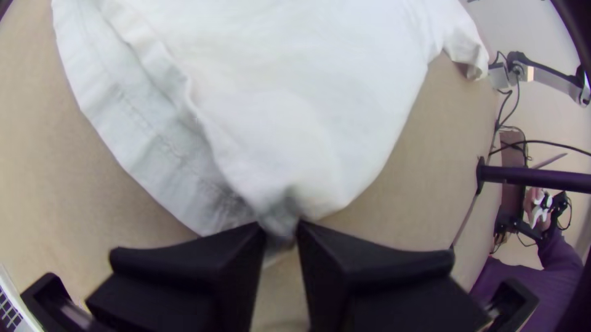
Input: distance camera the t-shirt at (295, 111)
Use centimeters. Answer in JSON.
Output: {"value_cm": 12.9}
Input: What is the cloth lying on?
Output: The cloth is lying on a tan tabletop.
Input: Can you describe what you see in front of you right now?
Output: My two dark gripper fingers are at a piece of white fabric that lies on a tan surface. Off to the right there are cables, a dark bar and some other equipment, with something purple near the lower right corner.
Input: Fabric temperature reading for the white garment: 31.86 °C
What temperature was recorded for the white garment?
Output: 31.86 °C
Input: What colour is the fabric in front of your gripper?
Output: The fabric is white.
